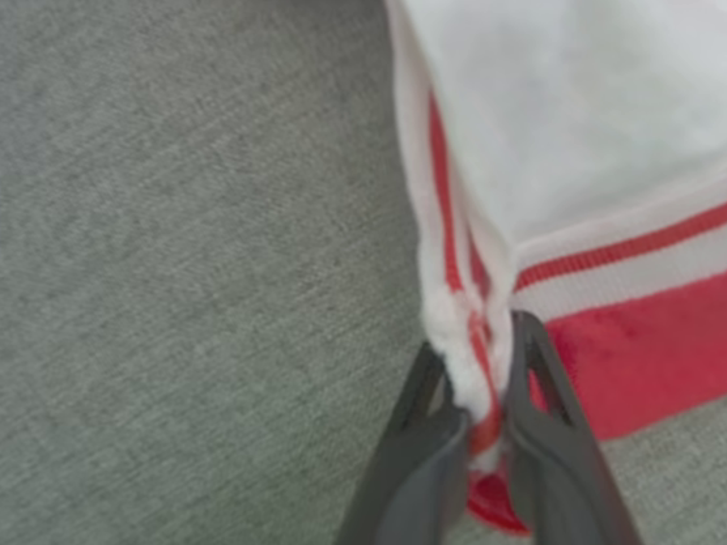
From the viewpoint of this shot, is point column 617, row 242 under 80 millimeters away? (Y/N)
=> N.
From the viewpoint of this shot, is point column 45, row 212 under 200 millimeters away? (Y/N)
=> Y.
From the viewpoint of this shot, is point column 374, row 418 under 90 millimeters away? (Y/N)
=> N.
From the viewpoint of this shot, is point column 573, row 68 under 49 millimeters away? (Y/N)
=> N.
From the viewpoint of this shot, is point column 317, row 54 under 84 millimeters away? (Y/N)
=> N.
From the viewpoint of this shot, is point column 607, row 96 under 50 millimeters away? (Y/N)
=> N.
